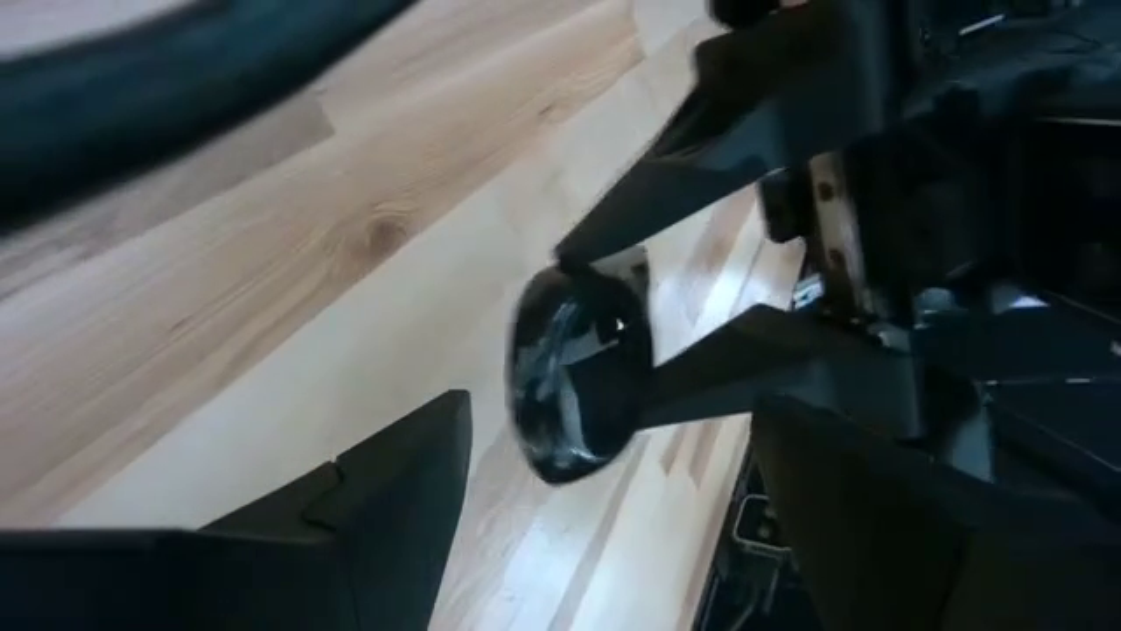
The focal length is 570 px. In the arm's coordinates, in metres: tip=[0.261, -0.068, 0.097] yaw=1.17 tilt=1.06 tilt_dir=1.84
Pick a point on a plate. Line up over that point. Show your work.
Plate: pixel (564, 372)
Spot straight below the gripper: (562, 422)
Gap right in the picture ≈ 0.000 m
Gap up in the picture ≈ 0.010 m
Picture right, in the arm's axes = (cos(yaw), sin(yaw)) = (cos(1.17), sin(1.17)) = (0.390, 0.921)
Picture up, in the arm's axes = (-sin(yaw), cos(yaw)) = (-0.921, 0.390)
Move = gap right * picture right + gap up * picture up = 0.000 * (0.390, 0.921) + 0.010 * (-0.921, 0.390) = (-0.009, 0.004) m
New position = tip + move = (0.261, -0.068) + (-0.009, 0.004) = (0.252, -0.064) m
Distance to move = sqrt((-0.009)^2 + 0.004^2) = 0.010 m
Lined up before moving (within 0.02 m)? 0.010 < 0.02, so yes
